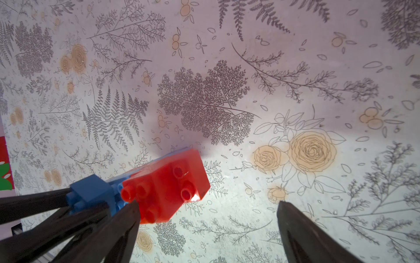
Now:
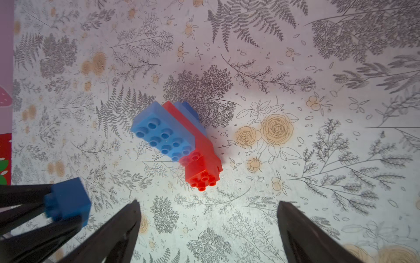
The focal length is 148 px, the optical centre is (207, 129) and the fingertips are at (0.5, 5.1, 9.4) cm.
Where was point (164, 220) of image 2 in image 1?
[169, 242]
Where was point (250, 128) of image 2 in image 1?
[273, 148]
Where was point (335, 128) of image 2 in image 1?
[404, 157]
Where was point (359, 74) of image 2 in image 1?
out of view
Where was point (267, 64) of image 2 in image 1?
[302, 59]
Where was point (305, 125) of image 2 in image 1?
[355, 149]
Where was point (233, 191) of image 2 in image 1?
[249, 222]
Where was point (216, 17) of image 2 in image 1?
out of view
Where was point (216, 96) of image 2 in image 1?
[226, 104]
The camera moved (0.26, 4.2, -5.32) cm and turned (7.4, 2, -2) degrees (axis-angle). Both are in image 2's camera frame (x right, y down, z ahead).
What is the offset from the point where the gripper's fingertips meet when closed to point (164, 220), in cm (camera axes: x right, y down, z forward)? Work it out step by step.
Same point in image 1: (169, 242)
Lens distortion: small
Without the rotation = (169, 242) rotated by (-7.4, -2, 2) degrees = (154, 276)
Parallax in y = 276 - 220 = 56 px
Pixels from centre = 276 - 129 = 147 px
Depth = (focal length * move down - pixels from centre * move ahead) / parallax = (148 * 4.2 - 147 * (-5.32)) / 56 = (621.6 - (-782.04)) / 56 = 1403.64 / 56 = 25.1 cm
Right of the camera ~ -7.3 cm
Down from the camera ~ 14.6 cm
Offset = (right, down, depth) - fingertips = (-7.3, 14.6, 25.1) - (0.5, 5.1, 9.4) = (-7.8, 9.5, 15.7) cm
Between the fingers? no
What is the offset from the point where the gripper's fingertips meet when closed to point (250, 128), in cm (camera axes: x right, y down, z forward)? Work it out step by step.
Same point in image 1: (273, 148)
Lens distortion: small
Without the rotation = (273, 148) rotated by (-7.4, -2, 2) degrees = (267, 170)
Parallax in y = 170 - 128 = 42 px
Pixels from centre = 170 - 129 = 41 px
Depth = (focal length * move down - pixels from centre * move ahead) / parallax = (148 * 4.2 - 41 * (-5.32)) / 42 = (621.6 - (-218.12)) / 42 = 839.72 / 42 = 20.0 cm
Right of the camera = (x - centre x) * depth / focal length = (250 - 207) * 20.0 / 148 = 5.8 cm
Down from the camera = (y - centre y) * depth / focal length = (128 - 129) * 20.0 / 148 = -0.1 cm
Offset = (right, down, depth) - fingertips = (5.8, -0.1, 20.0) - (0.5, 5.1, 9.4) = (5.3, -5.2, 10.6) cm
Between the fingers? no
